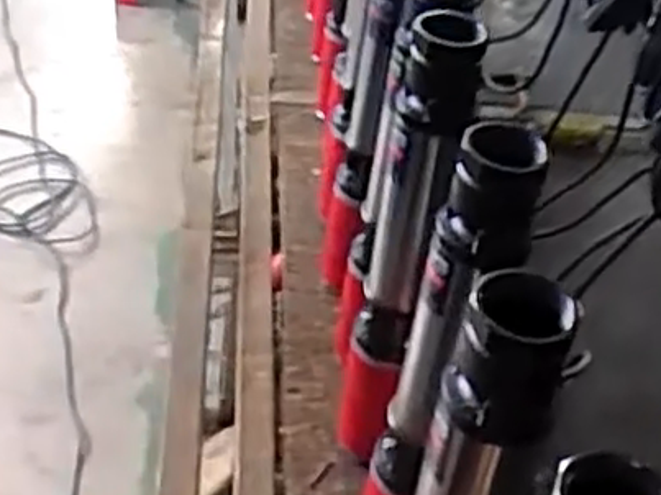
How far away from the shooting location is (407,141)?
791mm

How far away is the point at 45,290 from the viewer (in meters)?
2.27

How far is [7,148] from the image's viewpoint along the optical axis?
2.56m

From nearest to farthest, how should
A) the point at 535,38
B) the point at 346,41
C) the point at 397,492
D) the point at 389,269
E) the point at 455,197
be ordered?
the point at 455,197
the point at 397,492
the point at 389,269
the point at 346,41
the point at 535,38

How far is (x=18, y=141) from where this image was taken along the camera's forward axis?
102.38 inches

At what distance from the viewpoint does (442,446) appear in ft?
1.90

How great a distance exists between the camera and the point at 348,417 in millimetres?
1015

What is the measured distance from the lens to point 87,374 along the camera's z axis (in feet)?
7.00

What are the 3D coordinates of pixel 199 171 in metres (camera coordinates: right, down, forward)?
(-0.172, -0.101, 1.398)

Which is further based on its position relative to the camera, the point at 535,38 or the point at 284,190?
the point at 535,38

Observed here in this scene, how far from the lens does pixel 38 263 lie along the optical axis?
2.37 metres

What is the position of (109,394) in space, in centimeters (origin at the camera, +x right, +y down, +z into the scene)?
(-43.2, 28.8, 209.1)

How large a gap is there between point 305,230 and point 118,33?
168.2 cm

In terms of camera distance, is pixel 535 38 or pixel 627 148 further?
pixel 535 38

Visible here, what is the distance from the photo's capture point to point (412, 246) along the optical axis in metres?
0.86

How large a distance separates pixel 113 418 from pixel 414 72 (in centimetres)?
141.4

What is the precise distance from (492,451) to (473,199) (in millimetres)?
174

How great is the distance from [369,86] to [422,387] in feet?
1.25

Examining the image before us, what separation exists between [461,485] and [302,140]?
34.03 inches

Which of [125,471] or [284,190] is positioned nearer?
[284,190]

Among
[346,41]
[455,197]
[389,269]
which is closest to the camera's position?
[455,197]

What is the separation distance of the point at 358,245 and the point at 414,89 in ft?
0.84

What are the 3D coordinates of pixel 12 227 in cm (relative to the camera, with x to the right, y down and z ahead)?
(-72.0, -4.7, 243.5)
